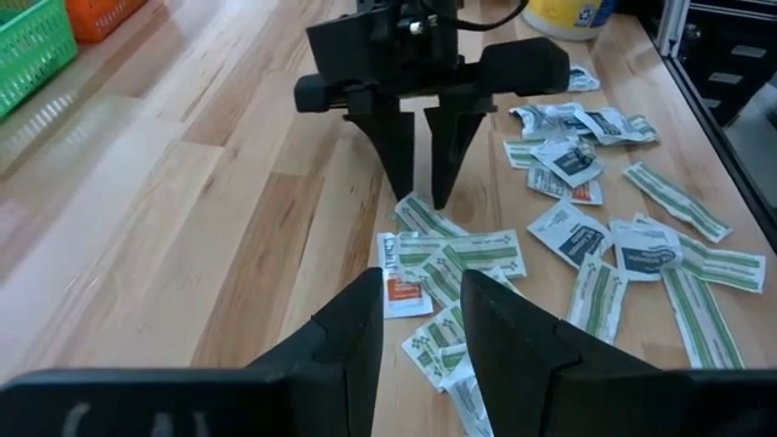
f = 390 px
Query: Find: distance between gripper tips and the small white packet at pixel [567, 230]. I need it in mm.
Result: The gap from the gripper tips to the small white packet at pixel [567, 230] is around 224 mm.
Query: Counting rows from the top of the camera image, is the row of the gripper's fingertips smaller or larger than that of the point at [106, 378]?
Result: The row number is smaller for the gripper's fingertips.
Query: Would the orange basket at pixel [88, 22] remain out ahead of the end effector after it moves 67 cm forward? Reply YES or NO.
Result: NO
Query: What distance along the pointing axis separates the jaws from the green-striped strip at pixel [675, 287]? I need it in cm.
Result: Depth-wise, along the approach, the green-striped strip at pixel [675, 287] lies in front of the fingers by 14.6 cm.
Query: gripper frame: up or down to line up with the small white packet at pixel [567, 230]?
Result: For pointing at the small white packet at pixel [567, 230], the required vertical shift in the tool frame is down.
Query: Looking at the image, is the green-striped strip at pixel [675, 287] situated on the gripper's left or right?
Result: Aligning the TCP with the green-striped strip at pixel [675, 287] requires a shift to the right.
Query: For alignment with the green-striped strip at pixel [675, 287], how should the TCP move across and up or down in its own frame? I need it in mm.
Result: To center the green-striped strip at pixel [675, 287] on the tool axis, the gripper moves 190 mm right and 81 mm down.
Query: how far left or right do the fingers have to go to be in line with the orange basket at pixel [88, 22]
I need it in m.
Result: To line the gripper up with the orange basket at pixel [88, 22], it needs to move 0.298 m left.
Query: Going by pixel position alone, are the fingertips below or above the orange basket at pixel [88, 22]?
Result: The fingertips appear below the orange basket at pixel [88, 22] in the image.
